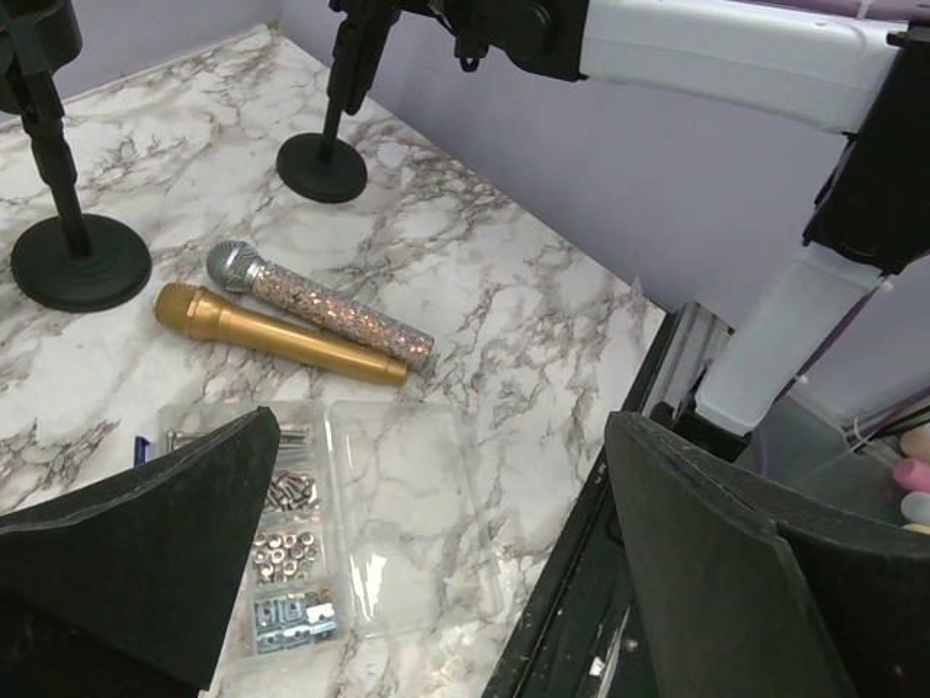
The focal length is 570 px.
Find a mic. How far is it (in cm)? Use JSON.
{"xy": [237, 268], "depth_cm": 54.1}
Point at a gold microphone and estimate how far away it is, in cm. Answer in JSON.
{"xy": [189, 309], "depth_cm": 50.0}
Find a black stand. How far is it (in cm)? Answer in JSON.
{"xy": [76, 262], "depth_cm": 51.3}
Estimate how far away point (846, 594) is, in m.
0.057
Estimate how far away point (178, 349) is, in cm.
52.3
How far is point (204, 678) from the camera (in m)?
0.107
